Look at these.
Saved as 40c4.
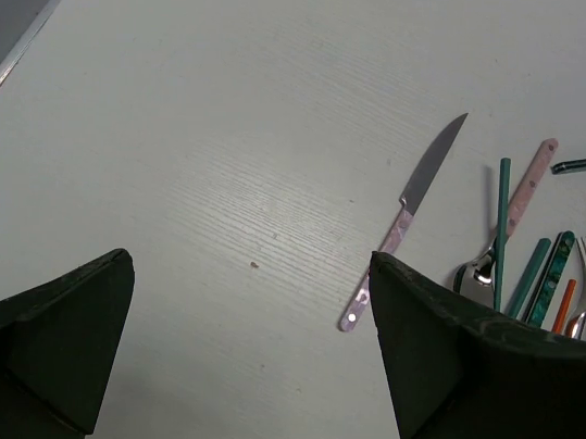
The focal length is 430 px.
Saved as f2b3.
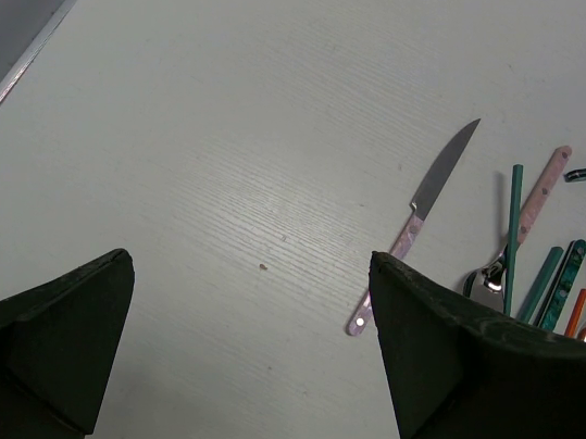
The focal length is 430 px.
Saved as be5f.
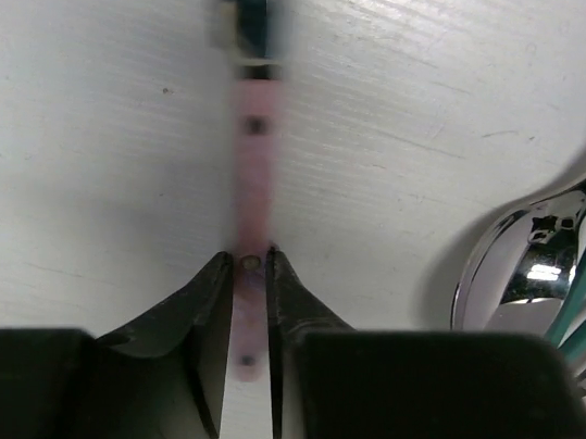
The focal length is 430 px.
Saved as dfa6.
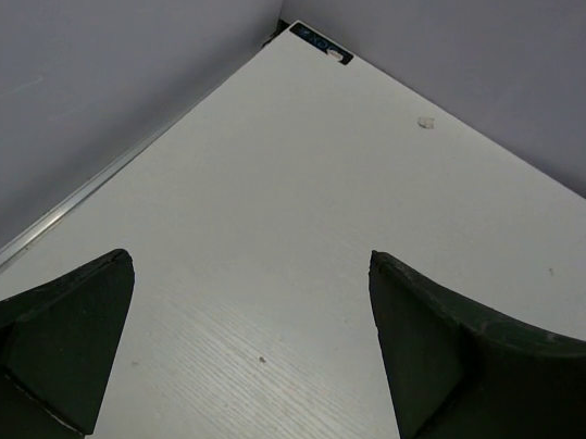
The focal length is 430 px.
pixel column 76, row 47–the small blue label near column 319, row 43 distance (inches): 16.3
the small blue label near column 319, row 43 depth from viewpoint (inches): 27.2
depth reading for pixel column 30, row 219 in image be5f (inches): 5.3
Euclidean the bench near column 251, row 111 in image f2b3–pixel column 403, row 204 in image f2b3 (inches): 6.2
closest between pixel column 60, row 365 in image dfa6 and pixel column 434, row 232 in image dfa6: pixel column 60, row 365 in image dfa6
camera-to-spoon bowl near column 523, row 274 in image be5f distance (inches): 5.3
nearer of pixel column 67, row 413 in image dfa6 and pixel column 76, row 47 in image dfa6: pixel column 67, row 413 in image dfa6
